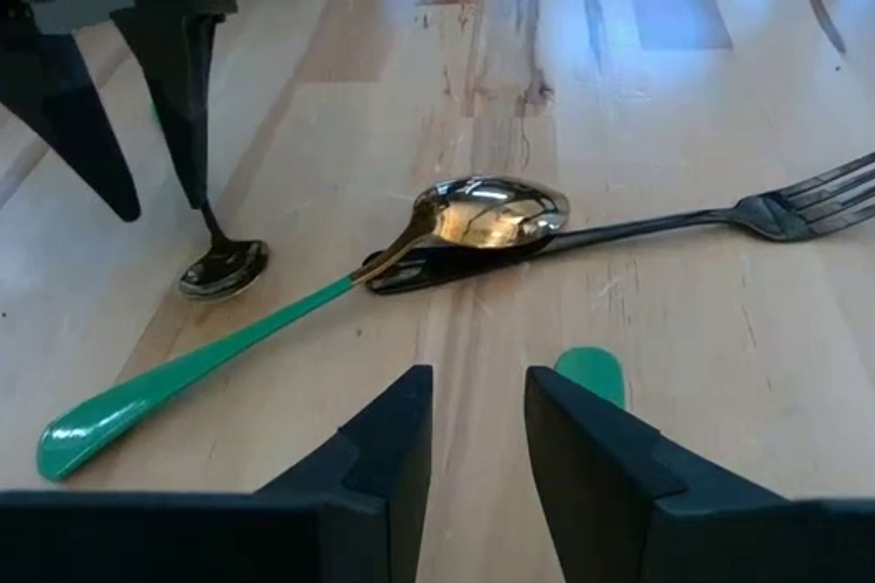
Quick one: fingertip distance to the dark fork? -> About 169 mm.
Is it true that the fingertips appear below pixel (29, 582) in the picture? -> No.
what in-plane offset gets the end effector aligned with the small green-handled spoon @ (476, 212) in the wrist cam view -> Right: 11 mm, then up: 20 mm.
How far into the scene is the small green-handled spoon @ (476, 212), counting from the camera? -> About 191 mm.
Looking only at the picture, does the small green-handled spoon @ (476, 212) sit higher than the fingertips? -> Yes.
